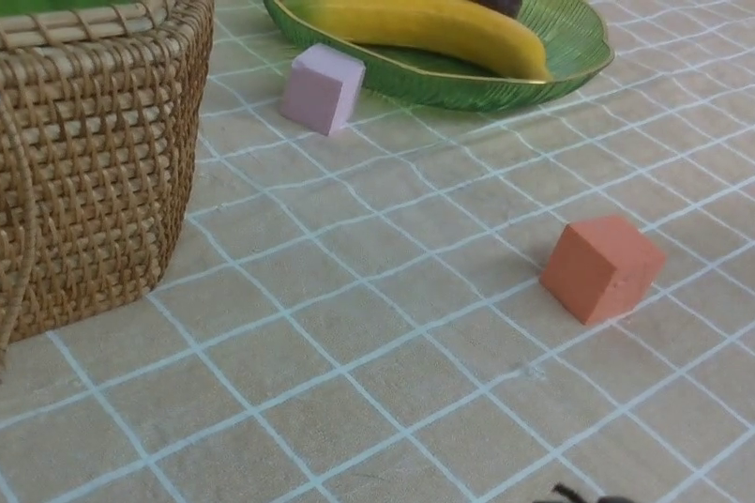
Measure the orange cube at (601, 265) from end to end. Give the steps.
Actual size ≈ 5.2 cm
Edges: (564, 306), (636, 228)
Size in pixels = sqrt((636 - 564)^2 + (306 - 228)^2) = 106 px
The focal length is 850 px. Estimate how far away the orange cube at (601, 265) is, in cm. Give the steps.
Distance from the camera = focal length * actual size / size in pixels = 850 * 5.2 / 106 = 41.7 cm
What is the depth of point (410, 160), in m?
0.523
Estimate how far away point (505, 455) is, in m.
0.347
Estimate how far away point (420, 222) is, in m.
0.472
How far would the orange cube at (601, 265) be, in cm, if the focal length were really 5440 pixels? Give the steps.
Distance from the camera = focal length * actual size / size in pixels = 5440 * 5.2 / 106 = 266.9 cm
